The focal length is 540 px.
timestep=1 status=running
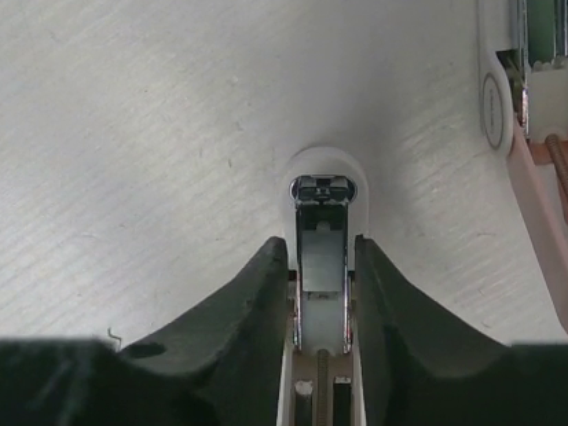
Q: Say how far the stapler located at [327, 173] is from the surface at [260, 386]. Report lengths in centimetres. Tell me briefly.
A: approx 7.7 cm
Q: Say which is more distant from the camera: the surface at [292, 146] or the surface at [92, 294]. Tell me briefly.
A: Looks like the surface at [92, 294].
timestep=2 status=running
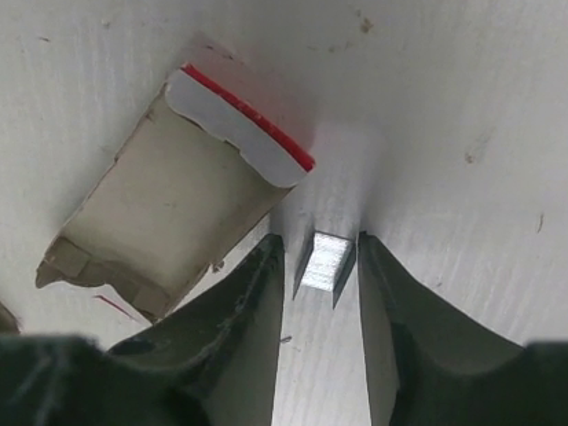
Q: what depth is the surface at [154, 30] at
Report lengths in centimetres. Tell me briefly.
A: Maybe 12.0 cm.
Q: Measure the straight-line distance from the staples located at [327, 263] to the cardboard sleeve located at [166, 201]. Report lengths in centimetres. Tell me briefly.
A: ~4.8 cm
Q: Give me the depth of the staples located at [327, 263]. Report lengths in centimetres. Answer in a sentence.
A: The depth is 15.4 cm.
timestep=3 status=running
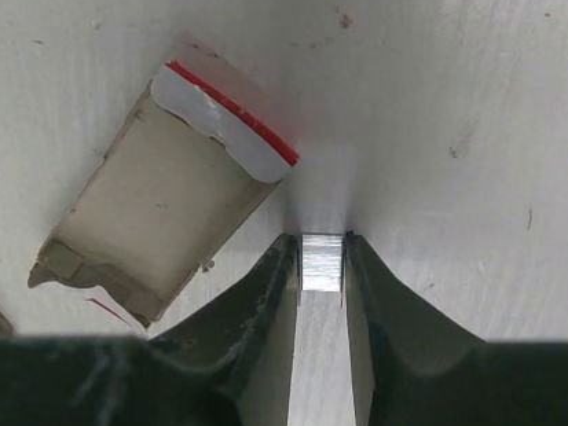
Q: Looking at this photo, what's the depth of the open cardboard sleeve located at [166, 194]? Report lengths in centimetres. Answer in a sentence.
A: It's roughly 14.7 cm from the lens.
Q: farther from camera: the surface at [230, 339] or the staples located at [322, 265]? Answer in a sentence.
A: The more distant is the staples located at [322, 265].
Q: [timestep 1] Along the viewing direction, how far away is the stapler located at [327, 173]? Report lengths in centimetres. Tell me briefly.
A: Looks like 15.7 cm.
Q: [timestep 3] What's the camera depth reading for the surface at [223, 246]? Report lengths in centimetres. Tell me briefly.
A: Approximately 15.6 cm.
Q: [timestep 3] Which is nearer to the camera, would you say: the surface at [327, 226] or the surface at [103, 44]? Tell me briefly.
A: The surface at [103, 44], it seems.
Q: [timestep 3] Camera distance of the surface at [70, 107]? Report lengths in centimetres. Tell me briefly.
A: 13.7 cm or so.
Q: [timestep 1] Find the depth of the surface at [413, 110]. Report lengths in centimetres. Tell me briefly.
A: Roughly 15.4 cm.
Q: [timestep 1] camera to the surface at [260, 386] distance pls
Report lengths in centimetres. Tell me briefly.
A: 9.4 cm from the camera.
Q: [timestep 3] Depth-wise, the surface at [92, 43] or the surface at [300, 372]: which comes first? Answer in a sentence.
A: It's the surface at [92, 43].
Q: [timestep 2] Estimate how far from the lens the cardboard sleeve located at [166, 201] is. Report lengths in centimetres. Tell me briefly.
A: Roughly 14.6 cm from the viewpoint.
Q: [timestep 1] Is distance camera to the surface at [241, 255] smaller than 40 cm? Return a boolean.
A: True
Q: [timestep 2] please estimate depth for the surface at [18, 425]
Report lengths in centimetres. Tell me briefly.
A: 3.3 cm.
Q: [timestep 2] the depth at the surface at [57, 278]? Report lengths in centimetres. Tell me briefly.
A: Looks like 14.8 cm.
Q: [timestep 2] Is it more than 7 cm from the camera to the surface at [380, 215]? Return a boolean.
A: True
